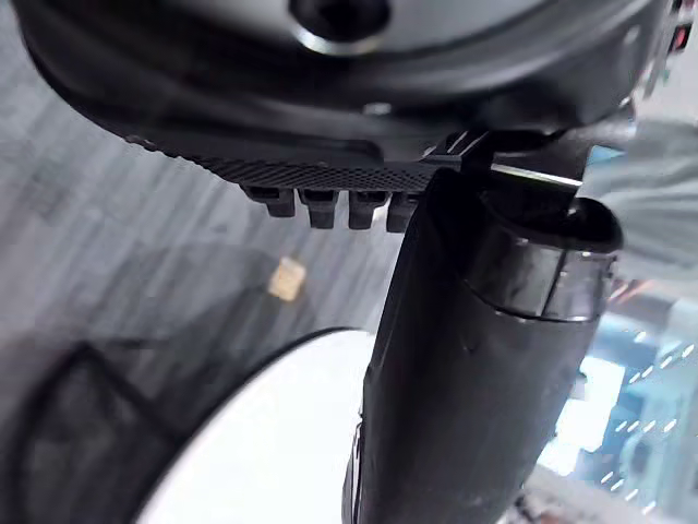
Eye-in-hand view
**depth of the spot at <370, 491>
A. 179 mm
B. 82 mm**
B

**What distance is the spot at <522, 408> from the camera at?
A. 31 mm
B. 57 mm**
B

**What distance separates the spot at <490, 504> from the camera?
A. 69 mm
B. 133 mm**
A

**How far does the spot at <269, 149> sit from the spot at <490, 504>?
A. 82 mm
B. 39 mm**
A

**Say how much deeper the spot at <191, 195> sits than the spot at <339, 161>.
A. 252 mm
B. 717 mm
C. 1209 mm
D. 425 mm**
B

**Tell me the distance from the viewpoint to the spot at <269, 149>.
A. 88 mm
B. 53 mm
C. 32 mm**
B

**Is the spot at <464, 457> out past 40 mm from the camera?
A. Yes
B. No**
A

